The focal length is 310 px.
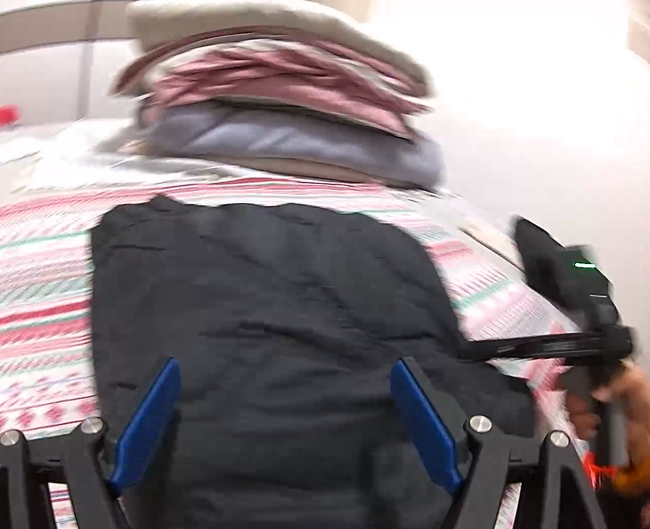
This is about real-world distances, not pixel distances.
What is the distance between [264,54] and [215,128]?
20.5cm

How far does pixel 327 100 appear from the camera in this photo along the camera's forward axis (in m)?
0.685

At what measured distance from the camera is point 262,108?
66.0 centimetres

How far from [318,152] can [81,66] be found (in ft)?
5.412

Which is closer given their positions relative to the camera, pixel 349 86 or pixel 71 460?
pixel 71 460

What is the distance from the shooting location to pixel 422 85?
2.749 feet

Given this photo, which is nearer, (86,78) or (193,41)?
(193,41)

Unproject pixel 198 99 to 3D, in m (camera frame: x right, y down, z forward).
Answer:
(-0.254, -0.355, 0.561)

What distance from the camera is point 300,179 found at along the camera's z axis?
756mm

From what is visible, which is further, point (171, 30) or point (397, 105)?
point (397, 105)

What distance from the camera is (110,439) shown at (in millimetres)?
60

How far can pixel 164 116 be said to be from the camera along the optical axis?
0.548 m

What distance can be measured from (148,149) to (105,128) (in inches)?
18.53

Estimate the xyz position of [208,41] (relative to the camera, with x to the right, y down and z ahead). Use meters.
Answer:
(-0.240, -0.515, 0.544)

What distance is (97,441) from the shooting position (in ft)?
0.188

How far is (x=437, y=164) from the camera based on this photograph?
1030 mm

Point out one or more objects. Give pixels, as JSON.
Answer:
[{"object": "jacket", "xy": [266, 326]}]

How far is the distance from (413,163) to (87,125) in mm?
1146
